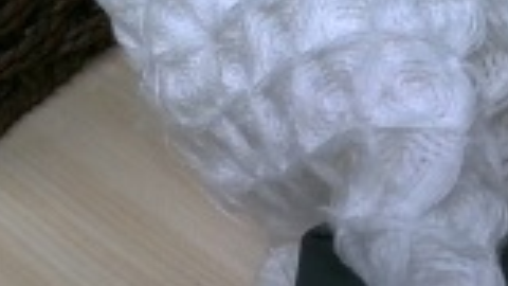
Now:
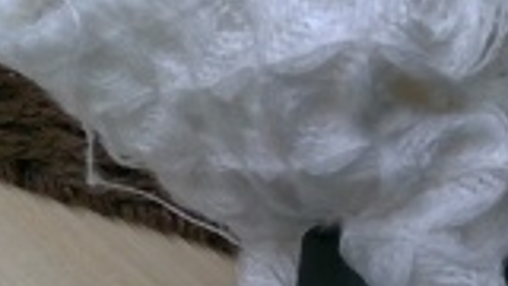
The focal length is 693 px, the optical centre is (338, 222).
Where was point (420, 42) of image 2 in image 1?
out of view
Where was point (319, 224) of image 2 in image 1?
on the gripper
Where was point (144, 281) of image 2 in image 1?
[134, 101]
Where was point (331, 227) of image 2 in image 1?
on the gripper
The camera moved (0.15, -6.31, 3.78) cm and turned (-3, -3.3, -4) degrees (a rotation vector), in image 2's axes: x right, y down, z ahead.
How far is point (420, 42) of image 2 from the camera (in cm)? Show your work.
In image 1: out of view, so can't triangulate
Depth by eye ≈ 7.5 cm
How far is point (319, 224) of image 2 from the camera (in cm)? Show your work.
In image 1: it moves with the camera, so can't triangulate
Depth by eye ≈ 9.3 cm
